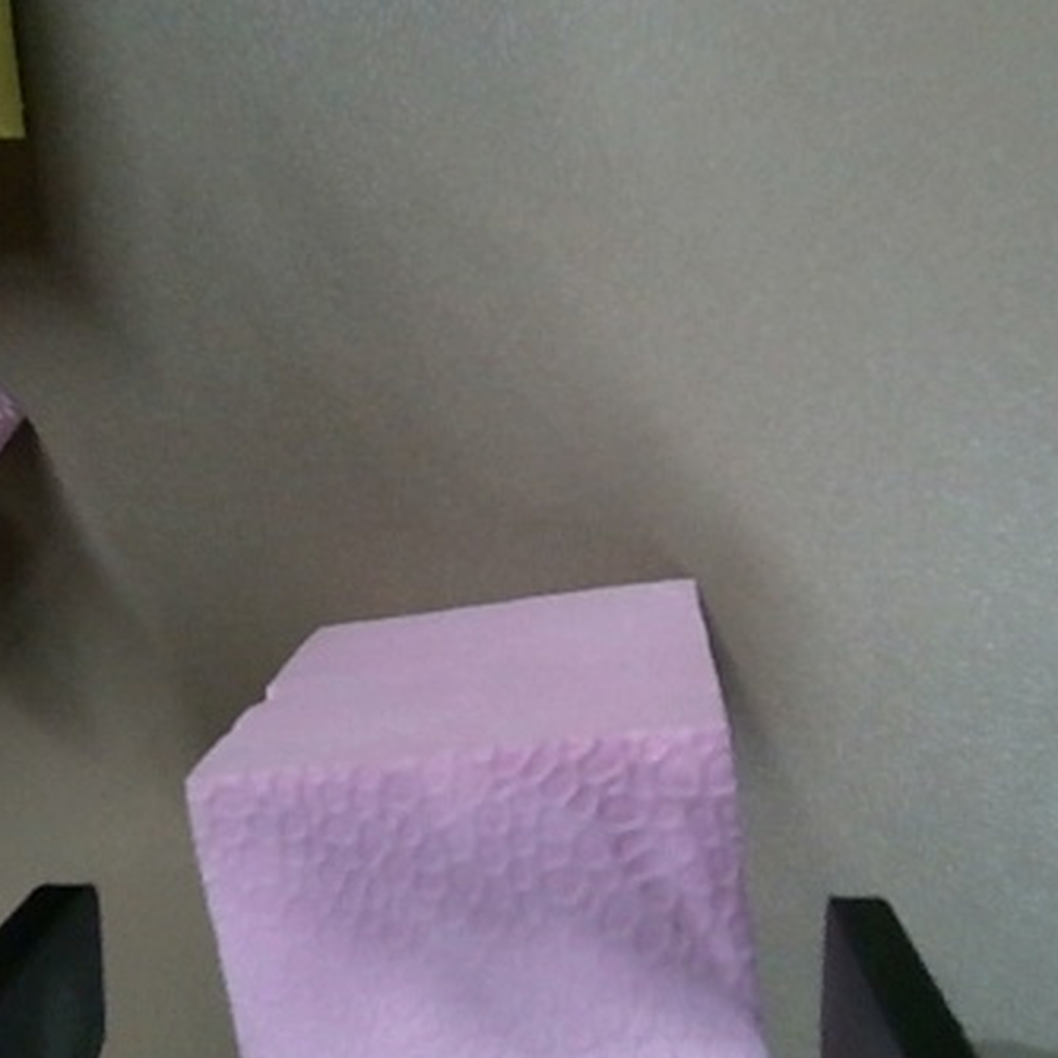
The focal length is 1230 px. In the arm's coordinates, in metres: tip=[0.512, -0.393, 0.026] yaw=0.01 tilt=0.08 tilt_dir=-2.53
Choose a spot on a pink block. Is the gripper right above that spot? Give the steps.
Pink block: pixel (473, 853)
Spot straight below the gripper: (465, 959)
Offset right in the picture ≈ 0.006 m
Offset up in the picture ≈ 0.029 m
Picture right, in the arm's axes = (cos(yaw), sin(yaw)) = (cos(0.01), sin(0.01)) = (1.000, 0.010)
Picture up, in the arm's axes = (-sin(yaw), cos(yaw)) = (-0.010, 1.000)
Move = offset right × picture right + offset up × picture up = 0.006 × (1.000, 0.010) + 0.029 × (-0.010, 1.000) = (0.006, 0.029) m
Goal = tip + move = (0.512, -0.393) + (0.006, 0.029) = (0.518, -0.364) m
Distance to move = √(0.006² + 0.029²) = 0.030 m
Lined up (within 0.02 m)? 0.030 ≥ 0.02, so no
